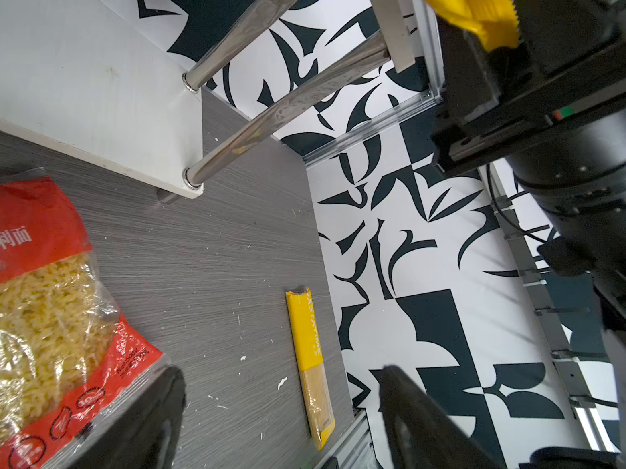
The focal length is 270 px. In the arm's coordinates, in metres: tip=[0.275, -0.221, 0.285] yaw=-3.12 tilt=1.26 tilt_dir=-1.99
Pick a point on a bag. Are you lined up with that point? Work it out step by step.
Bag: pixel (15, 351)
Going straight down, the gripper lands at: (36, 404)
Offset right in the image ≈ -0.028 m
Offset up in the image ≈ 0.033 m
Image right, in the arm's axes = (cos(yaw), sin(yaw)) = (cos(-3.12), sin(-3.12)) = (-1.000, -0.022)
Image up, in the arm's axes = (-sin(yaw), cos(yaw)) = (0.022, -1.000)
Move = offset right × image right + offset up × image up = -0.028 × (-1.000, -0.022) + 0.033 × (0.022, -1.000) = (0.029, -0.032) m
New position = tip + move = (0.275, -0.221) + (0.029, -0.032) = (0.304, -0.253) m
Distance to move = √(0.029² + (-0.032)²) = 0.043 m
Lined up (within 0.02 m)? 0.043 ≥ 0.02, so no
